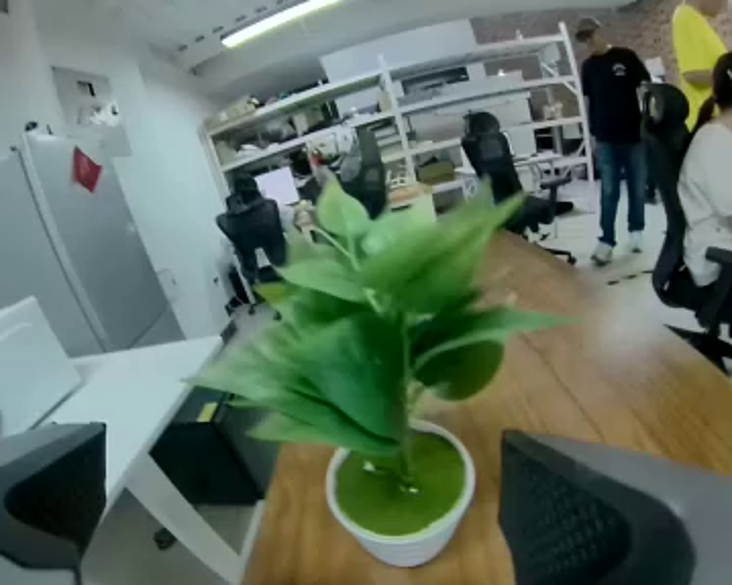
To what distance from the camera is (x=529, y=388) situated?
384 millimetres

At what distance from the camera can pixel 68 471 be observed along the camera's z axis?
56 mm

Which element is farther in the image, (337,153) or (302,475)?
(337,153)

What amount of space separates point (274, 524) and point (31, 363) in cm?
62.1

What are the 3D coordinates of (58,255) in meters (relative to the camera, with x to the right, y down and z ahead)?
(-0.952, -0.110, 0.662)

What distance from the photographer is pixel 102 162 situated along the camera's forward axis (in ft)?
2.912

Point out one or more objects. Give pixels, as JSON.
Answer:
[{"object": "pot", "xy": [400, 502]}]

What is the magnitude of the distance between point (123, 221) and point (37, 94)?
0.845 meters

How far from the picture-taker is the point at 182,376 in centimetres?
51.6

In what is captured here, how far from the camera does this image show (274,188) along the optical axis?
266.1 centimetres

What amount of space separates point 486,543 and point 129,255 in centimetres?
138.3

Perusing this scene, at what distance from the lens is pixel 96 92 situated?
3.748 feet

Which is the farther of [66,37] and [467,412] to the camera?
[66,37]

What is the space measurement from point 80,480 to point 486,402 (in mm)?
406

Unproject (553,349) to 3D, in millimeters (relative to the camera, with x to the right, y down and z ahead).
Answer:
(278, 83, 436)

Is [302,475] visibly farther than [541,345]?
No

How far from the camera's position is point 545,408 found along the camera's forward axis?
1.145ft

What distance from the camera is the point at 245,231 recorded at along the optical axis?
6.985 ft
